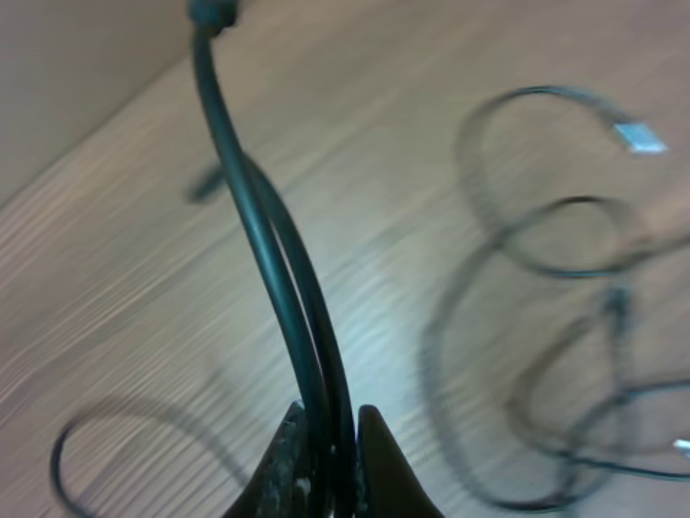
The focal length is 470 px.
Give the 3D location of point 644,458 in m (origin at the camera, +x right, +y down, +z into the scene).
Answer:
(0.211, 0.141, 0.324)

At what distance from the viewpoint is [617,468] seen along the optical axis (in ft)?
1.069

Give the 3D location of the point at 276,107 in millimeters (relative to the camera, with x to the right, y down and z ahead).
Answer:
(-61, -136, 417)

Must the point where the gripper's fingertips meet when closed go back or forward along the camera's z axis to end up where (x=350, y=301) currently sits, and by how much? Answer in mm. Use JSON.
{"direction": "forward", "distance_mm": 281}

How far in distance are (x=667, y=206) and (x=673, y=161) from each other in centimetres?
3.7

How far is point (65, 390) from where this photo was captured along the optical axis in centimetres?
40.0

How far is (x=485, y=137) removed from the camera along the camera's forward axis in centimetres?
38.3

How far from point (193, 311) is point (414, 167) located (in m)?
0.222

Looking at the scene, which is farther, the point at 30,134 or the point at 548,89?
the point at 30,134

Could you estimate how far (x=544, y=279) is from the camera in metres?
0.356

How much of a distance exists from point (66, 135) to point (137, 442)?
0.283 metres

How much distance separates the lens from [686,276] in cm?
34.1

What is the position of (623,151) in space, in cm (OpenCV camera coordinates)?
(22.0, -8.5, 36.4)

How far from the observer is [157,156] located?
42.6cm

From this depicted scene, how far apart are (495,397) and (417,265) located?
115mm

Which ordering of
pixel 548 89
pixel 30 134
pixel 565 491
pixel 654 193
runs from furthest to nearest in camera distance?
1. pixel 30 134
2. pixel 548 89
3. pixel 654 193
4. pixel 565 491

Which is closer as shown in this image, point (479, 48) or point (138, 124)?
point (479, 48)

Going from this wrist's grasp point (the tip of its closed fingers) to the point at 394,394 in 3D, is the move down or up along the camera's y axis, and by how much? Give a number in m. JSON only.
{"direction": "down", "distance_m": 0.070}

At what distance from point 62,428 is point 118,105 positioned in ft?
0.961

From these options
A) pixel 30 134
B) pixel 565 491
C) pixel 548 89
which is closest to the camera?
pixel 565 491

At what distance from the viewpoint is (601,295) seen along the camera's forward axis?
34.8 cm

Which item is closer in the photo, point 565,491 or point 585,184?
point 565,491

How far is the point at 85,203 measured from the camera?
42.9 cm

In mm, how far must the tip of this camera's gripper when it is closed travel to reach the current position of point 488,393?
282

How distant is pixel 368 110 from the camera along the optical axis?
403 millimetres

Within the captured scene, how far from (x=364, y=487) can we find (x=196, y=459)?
0.357 metres

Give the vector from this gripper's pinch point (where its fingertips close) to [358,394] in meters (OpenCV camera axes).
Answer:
(0.010, 0.071, 0.267)
